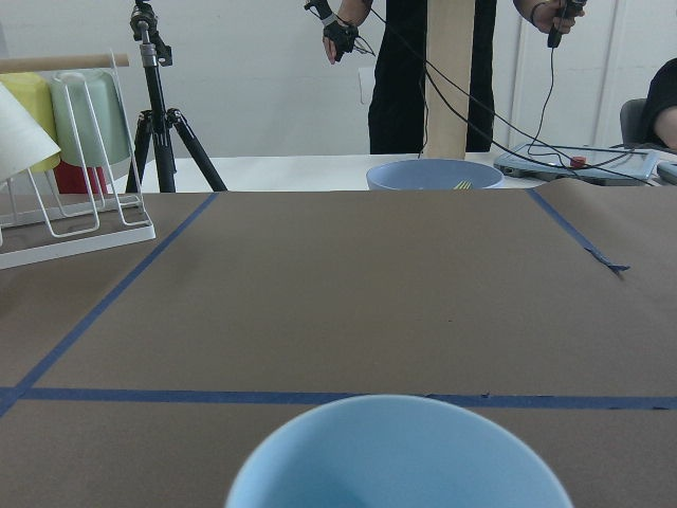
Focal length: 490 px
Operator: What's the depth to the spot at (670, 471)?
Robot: 22.0 cm.
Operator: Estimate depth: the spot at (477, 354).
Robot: 30.5 cm.
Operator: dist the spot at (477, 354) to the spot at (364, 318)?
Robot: 8.2 cm.
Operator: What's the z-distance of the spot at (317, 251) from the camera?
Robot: 45.8 cm.
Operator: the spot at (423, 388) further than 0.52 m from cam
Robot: No.
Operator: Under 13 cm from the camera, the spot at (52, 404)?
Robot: No.
